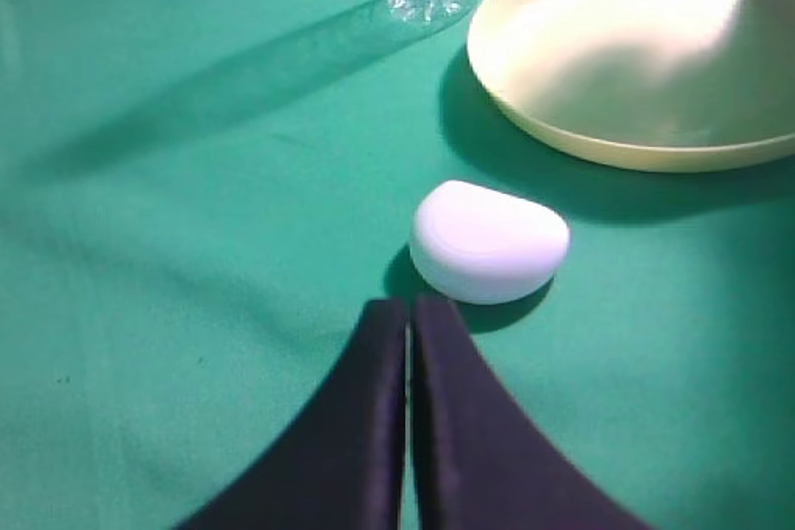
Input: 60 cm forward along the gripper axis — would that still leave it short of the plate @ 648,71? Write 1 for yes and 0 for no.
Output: 0
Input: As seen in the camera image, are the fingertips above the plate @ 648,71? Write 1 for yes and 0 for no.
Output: 0
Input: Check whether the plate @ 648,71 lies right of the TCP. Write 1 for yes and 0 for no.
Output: 1
